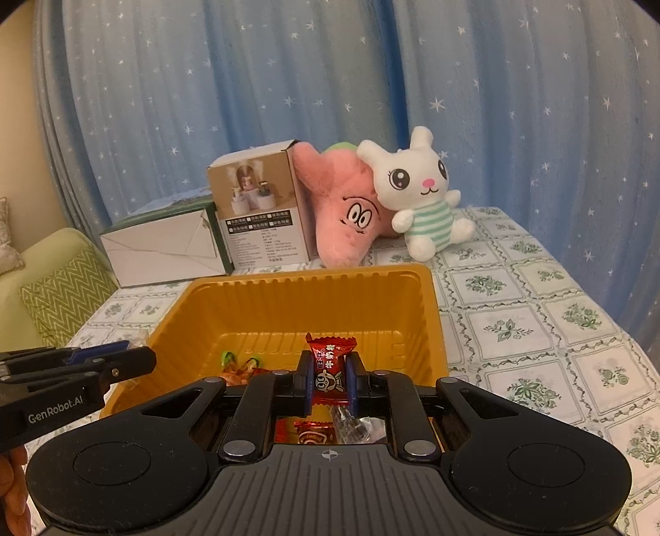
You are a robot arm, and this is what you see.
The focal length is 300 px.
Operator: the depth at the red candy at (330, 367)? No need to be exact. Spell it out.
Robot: One hundred thirty-three millimetres
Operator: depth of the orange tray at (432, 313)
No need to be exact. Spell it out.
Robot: Two hundred thirty-eight millimetres
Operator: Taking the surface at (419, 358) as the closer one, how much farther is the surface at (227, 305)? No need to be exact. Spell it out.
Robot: One hundred thirteen millimetres
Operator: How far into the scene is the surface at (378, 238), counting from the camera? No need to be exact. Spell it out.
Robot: Five hundred seventeen millimetres
